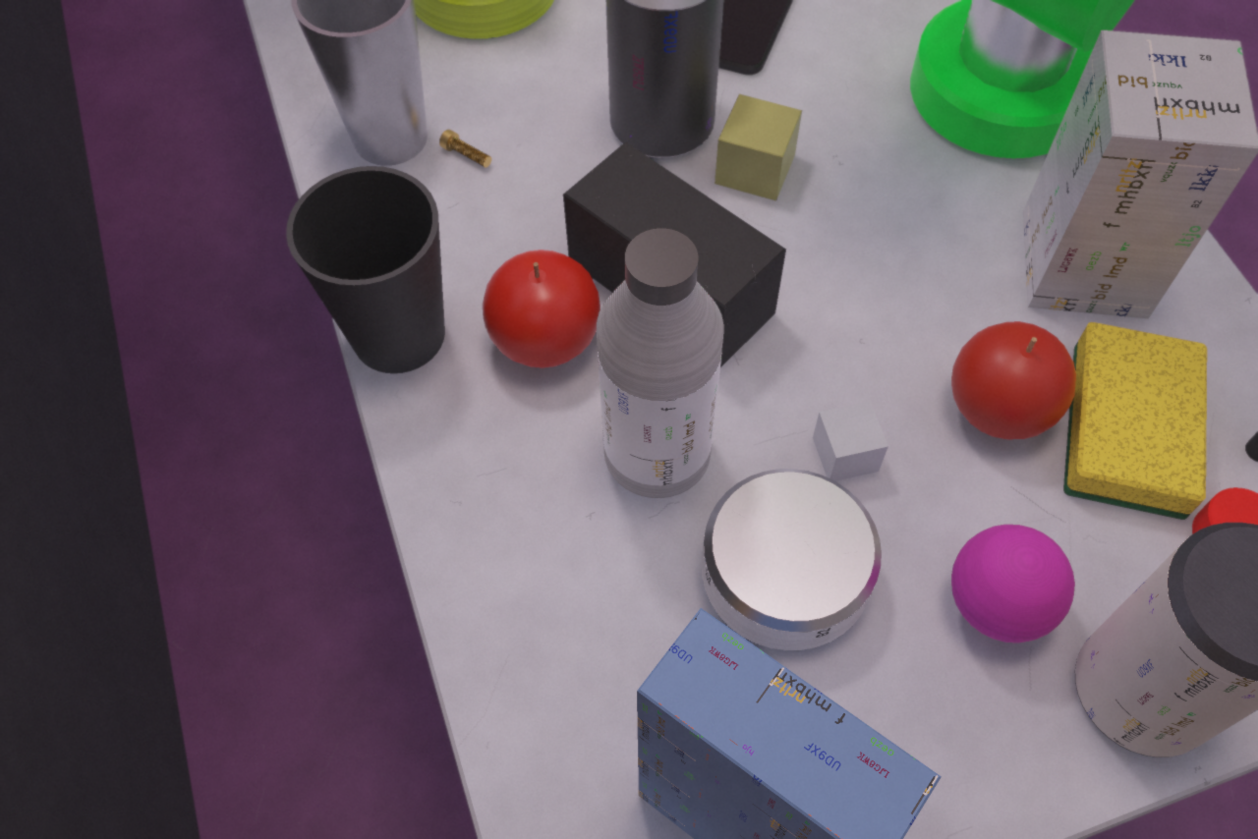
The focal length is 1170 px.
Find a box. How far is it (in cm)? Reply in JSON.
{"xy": [1137, 172], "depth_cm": 56.2}
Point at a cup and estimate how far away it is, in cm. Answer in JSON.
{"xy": [369, 244], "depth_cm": 63.2}
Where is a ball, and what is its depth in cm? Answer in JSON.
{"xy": [1012, 583], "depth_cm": 52.6}
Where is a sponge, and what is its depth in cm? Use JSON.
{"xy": [1138, 421], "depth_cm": 59.8}
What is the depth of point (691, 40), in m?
0.642
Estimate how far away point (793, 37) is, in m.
0.775
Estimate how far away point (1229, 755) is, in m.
0.539
